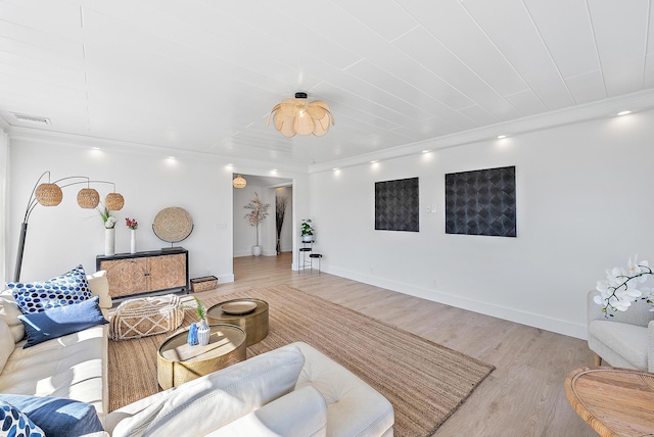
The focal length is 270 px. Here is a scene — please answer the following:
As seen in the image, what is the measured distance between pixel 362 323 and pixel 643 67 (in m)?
3.74

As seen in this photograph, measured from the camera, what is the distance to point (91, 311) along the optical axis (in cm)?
248

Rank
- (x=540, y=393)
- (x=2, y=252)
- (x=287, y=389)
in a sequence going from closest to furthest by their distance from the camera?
(x=287, y=389) < (x=540, y=393) < (x=2, y=252)

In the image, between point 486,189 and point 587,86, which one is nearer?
point 587,86

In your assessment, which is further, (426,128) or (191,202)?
(191,202)

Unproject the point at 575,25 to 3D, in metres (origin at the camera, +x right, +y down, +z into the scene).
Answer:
(1.65, -1.28, 1.80)

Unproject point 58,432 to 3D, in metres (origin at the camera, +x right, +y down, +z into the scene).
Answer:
(-0.92, 0.73, 0.92)

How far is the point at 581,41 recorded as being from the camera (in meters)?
1.96

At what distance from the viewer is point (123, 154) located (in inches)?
188

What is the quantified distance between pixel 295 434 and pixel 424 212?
438 cm

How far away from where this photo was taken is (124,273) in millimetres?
4406

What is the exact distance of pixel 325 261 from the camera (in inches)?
273

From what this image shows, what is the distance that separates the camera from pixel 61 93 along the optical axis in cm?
277

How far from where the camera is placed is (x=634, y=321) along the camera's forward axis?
2.26m

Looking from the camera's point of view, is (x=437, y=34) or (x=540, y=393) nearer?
(x=437, y=34)

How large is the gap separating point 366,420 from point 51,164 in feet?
18.3

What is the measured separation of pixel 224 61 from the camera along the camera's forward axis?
2186mm

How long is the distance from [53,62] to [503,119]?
188 inches

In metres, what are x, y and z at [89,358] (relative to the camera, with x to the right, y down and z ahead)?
(-1.70, 1.01, 1.94)

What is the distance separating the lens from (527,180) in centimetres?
366

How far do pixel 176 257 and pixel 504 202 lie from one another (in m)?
5.43

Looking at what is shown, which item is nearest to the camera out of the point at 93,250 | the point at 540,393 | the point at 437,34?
the point at 437,34

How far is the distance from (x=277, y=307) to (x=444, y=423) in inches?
109
